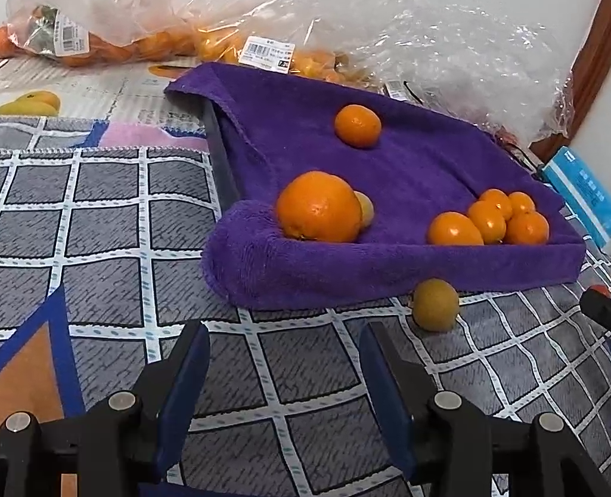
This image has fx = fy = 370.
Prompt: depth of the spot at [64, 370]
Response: approximately 107mm

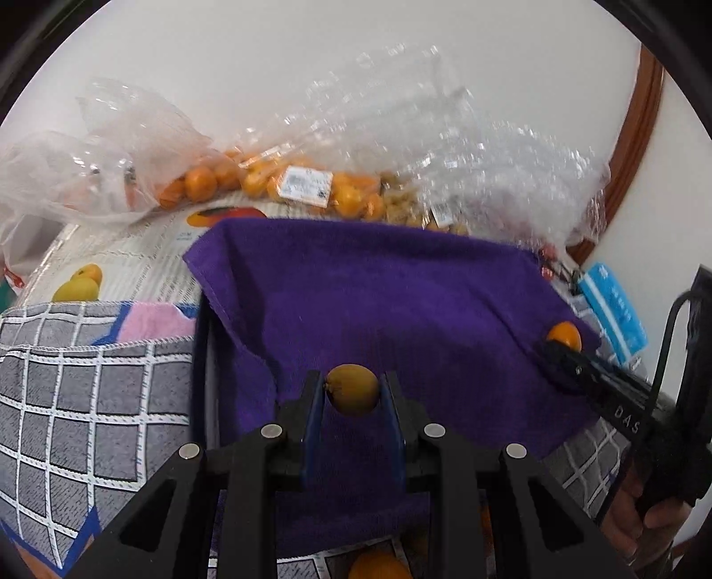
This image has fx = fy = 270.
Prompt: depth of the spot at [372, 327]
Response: approximately 191mm

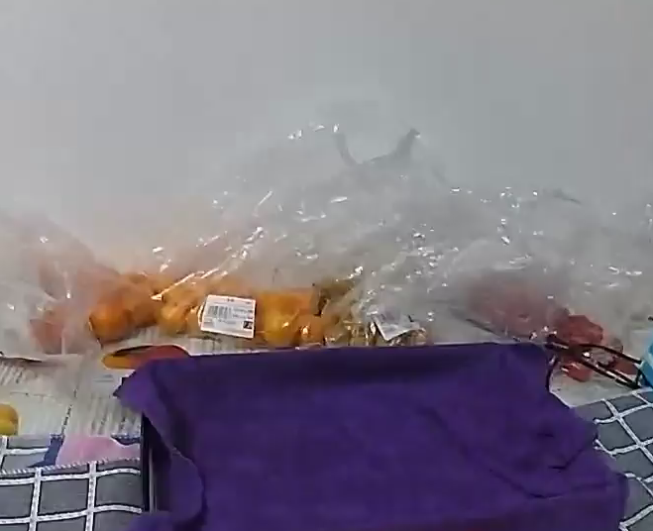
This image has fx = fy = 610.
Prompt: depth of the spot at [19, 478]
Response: approximately 386mm

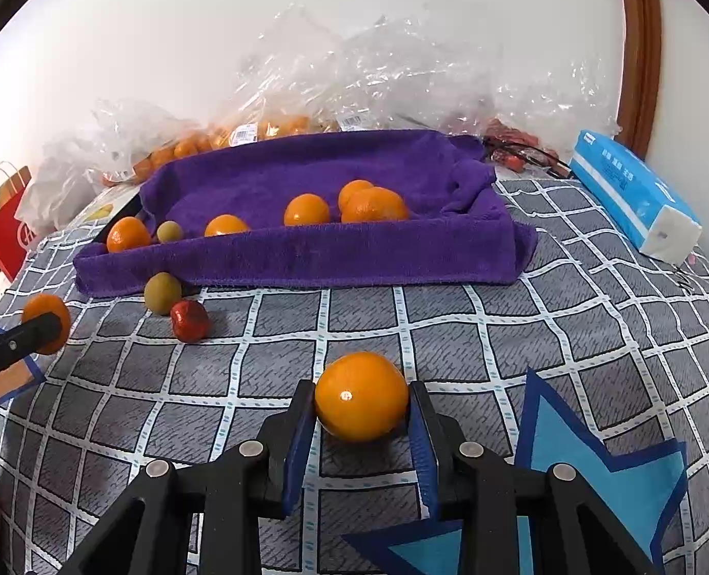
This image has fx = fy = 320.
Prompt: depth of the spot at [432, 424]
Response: approximately 85mm

